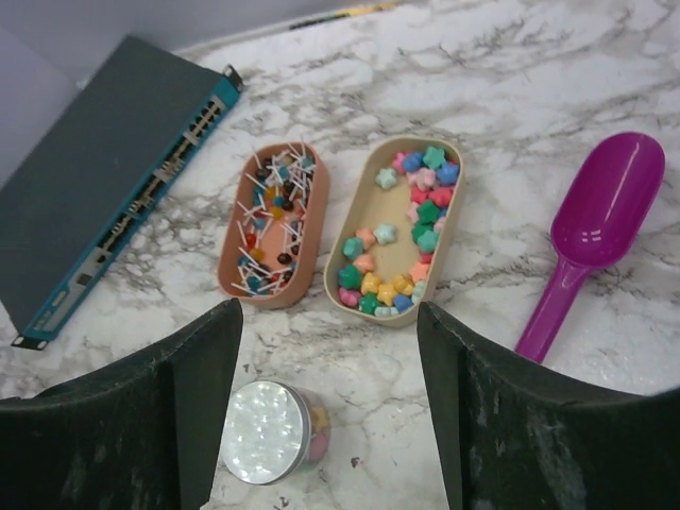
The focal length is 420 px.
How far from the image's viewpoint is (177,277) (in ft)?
1.75

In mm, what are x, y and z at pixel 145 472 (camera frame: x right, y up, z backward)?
(-39, -43, -82)

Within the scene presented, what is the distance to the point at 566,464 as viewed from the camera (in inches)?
2.26

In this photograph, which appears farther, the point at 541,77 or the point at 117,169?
the point at 117,169

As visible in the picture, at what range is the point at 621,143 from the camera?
331mm

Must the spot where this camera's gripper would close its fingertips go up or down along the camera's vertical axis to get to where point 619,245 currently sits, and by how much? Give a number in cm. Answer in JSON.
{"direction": "up", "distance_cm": 2.9}

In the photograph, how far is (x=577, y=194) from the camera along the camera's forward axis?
341 millimetres

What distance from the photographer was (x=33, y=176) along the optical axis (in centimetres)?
67.0

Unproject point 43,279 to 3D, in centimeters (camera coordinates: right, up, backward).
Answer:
(-41.4, -3.0, -56.7)

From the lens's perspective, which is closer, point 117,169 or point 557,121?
point 557,121

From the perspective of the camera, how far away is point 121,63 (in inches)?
27.25

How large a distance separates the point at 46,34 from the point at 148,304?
57.9cm

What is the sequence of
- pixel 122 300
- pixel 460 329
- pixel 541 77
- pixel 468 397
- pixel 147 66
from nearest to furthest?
pixel 468 397 → pixel 460 329 → pixel 541 77 → pixel 122 300 → pixel 147 66

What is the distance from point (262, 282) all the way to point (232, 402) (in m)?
0.14

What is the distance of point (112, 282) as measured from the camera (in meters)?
0.58

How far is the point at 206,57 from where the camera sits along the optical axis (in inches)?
27.01

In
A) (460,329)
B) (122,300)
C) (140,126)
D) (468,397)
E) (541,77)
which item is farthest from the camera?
(140,126)

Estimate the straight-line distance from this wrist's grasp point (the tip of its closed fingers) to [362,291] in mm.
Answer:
268

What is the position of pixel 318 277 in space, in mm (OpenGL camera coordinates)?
(-27, -22, -458)

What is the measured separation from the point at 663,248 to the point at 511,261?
0.393 ft

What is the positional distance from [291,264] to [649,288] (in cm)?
33.5

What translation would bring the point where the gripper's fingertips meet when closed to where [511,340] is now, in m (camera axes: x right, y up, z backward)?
(0.153, -0.053, -0.214)

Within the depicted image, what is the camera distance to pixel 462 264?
1.324ft

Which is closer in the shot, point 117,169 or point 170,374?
point 170,374

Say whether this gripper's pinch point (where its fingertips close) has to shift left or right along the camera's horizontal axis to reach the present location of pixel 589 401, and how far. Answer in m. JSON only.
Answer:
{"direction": "right", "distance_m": 0.043}

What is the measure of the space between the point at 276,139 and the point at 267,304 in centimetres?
23.6

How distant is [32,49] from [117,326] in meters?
0.61
